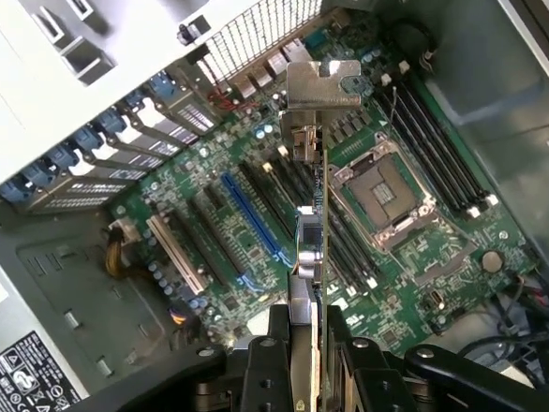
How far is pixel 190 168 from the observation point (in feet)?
1.175

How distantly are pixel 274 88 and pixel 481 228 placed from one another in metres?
0.239

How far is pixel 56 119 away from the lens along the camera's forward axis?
0.209 metres

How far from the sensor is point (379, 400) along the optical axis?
0.250ft

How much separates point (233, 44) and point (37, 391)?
0.254 metres

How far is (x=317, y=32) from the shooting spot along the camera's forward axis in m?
0.341

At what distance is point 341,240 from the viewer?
0.350 metres

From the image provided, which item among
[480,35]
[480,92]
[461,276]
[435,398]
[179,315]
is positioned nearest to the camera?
[435,398]

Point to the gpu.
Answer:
(314, 228)

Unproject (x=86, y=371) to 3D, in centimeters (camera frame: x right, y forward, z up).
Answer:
(-11.7, 22.9, -10.3)

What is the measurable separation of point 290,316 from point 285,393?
54 mm

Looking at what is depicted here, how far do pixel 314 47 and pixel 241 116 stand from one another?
0.095 meters

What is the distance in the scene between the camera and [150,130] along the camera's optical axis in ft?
0.875

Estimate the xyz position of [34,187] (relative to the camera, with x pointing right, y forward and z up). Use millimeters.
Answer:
(-166, 254, 13)

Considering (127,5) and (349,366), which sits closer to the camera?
(349,366)

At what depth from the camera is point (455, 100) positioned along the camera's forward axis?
0.325 meters

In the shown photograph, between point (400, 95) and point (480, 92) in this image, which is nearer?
point (480, 92)

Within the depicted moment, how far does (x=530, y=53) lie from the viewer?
8.27 inches
